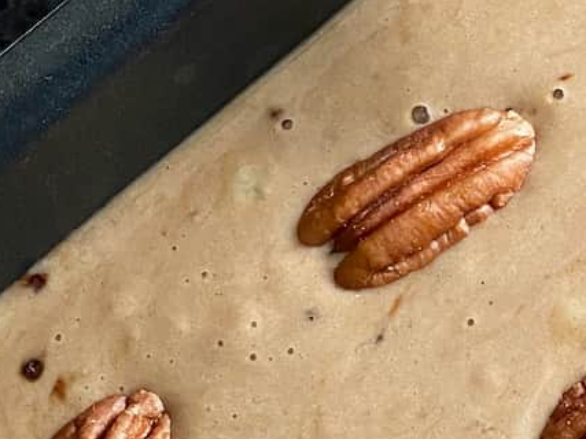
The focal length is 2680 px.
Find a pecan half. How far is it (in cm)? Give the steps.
Location: (419, 194)
Edge pixels: (305, 243), (533, 126)
Size in pixels = √((533 − 305)² + (243 − 126)²) = 256 px
Actual size ≈ 3.1 cm
Distance from the camera = focal length × actual size / size in pixels = 2680 × 3.1 / 256 = 32.5 cm
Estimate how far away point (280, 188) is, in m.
0.33
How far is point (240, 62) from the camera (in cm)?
32.9
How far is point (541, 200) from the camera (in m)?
0.33
